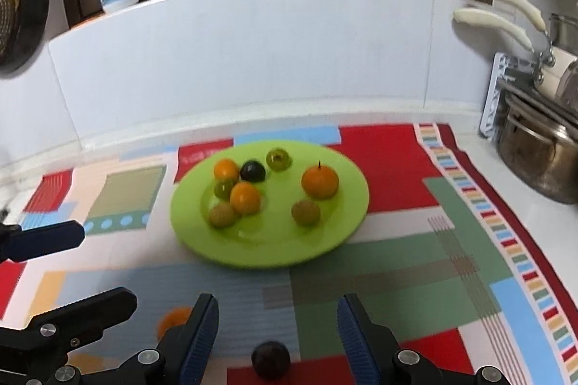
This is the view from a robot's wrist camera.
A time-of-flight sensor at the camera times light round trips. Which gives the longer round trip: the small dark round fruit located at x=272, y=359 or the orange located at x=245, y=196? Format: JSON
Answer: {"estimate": "the orange"}
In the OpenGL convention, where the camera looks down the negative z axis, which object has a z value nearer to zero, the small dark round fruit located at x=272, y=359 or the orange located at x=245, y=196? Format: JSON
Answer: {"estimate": "the small dark round fruit"}
